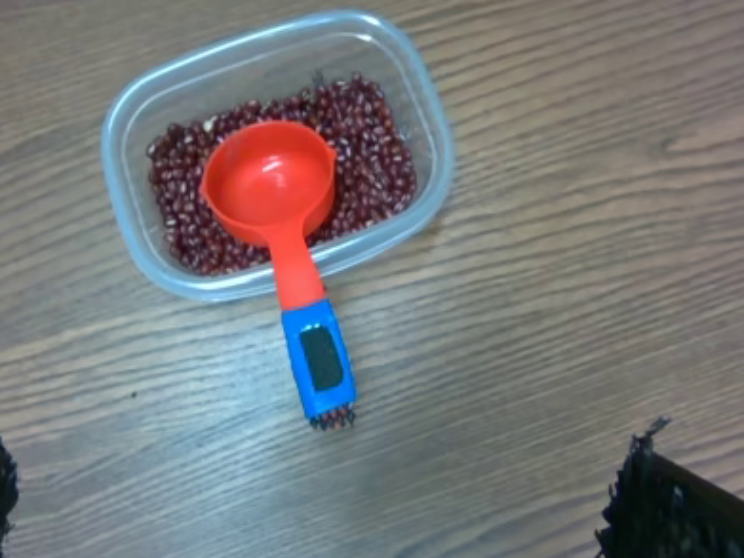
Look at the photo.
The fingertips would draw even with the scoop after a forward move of 240 mm.
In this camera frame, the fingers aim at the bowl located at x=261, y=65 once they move up.
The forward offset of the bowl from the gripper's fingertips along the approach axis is 247 mm.
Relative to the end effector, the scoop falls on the left.
